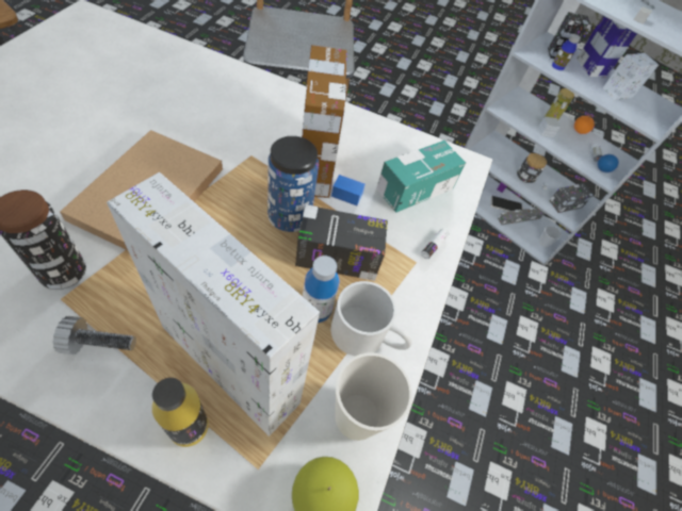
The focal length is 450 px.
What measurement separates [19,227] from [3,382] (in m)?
0.202

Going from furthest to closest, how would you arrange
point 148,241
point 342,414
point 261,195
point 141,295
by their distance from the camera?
1. point 261,195
2. point 141,295
3. point 342,414
4. point 148,241

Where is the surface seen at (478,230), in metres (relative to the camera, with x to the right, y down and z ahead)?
(0.621, -0.113, 2.019)

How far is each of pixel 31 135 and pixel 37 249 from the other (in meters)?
0.354

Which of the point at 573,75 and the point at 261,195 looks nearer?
the point at 261,195

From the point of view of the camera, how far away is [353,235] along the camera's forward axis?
2.188ft

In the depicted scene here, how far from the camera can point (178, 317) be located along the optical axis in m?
0.502

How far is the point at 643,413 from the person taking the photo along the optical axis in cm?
163.3

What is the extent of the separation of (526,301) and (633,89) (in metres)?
0.843

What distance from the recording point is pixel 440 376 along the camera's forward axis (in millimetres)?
1607

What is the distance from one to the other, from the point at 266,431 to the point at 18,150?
2.116 ft

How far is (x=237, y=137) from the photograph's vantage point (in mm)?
857

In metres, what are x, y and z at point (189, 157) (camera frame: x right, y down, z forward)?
(-0.264, -0.171, 0.779)

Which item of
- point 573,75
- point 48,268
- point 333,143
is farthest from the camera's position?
point 573,75

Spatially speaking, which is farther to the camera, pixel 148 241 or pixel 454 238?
pixel 454 238

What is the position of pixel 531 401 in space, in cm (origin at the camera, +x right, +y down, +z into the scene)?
(67.8, 52.2, 160.0)

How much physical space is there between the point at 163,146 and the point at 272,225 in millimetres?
242

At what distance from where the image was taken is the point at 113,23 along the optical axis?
100.5cm

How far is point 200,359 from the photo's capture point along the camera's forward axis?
0.568 m

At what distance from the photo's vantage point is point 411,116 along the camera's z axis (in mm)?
2407

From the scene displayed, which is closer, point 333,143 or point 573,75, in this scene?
point 333,143

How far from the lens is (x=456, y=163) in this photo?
2.611ft

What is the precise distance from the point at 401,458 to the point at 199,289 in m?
1.272
